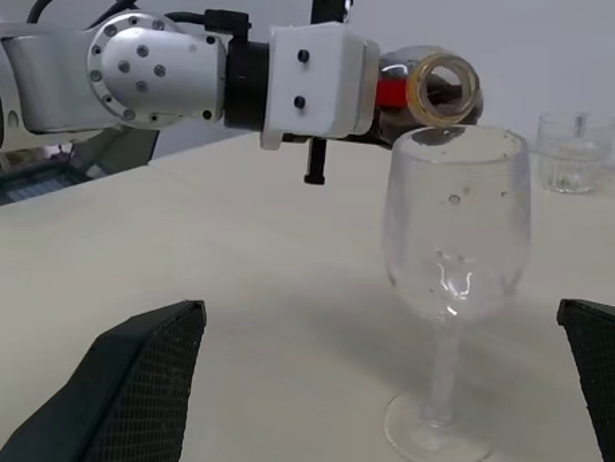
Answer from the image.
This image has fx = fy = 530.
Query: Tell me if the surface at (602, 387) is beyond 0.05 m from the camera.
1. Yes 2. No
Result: 1
